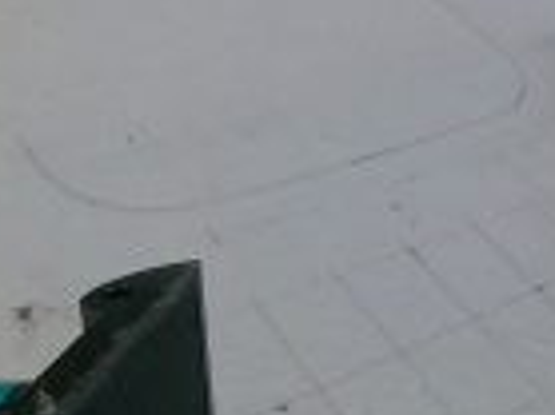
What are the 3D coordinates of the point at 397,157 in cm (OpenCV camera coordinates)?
(3.1, -1.3, 22.3)

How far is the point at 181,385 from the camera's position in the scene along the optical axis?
0.10 meters

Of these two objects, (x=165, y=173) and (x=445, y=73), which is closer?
(x=165, y=173)

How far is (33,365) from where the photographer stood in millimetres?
166

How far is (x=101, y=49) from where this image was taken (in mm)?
248

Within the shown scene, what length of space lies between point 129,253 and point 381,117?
0.269 ft

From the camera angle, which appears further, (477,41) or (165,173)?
(477,41)

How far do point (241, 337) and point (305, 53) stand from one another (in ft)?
0.36

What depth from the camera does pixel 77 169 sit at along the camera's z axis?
209 mm

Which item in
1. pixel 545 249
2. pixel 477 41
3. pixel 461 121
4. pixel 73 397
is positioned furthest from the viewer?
pixel 477 41

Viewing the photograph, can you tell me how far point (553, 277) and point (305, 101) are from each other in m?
0.08

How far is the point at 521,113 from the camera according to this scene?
0.24m

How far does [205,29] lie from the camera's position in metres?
0.26

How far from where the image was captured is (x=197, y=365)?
10.0cm

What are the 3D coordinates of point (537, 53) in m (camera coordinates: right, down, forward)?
(0.083, -0.049, 0.272)

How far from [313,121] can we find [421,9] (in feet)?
0.26

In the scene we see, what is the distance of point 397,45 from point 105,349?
20.3 cm

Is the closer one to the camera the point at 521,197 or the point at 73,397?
the point at 73,397

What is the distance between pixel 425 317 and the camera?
182mm

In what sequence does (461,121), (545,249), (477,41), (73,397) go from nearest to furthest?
(73,397), (545,249), (461,121), (477,41)

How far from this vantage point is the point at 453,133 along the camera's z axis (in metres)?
0.23

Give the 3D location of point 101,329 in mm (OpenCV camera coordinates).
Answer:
(-16, 12, 86)

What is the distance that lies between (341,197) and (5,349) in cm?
8.2
